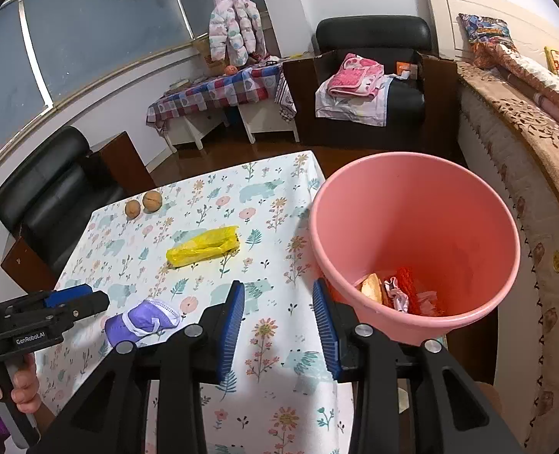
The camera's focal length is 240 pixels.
**Question:** How far back from the lens is the mask at 142,319? [metres]
**Answer:** approx. 0.195 m

**Question:** Roughly how far is the pink bucket at 411,210 from the mask at 142,319 in the actual scene? [metres]
**Answer:** approx. 0.362 m

**Question:** Estimate depth: pixel 395,122. [metres]
**Answer:** approx. 1.018 m

**Question:** How much greater is the camera distance to pixel 203,106 than to the pink bucket at 411,210? [metres]
**Answer:** approx. 1.188 m

**Question:** how far apart pixel 195,326 and pixel 395,122
[metres]
**Answer:** approx. 1.258 m

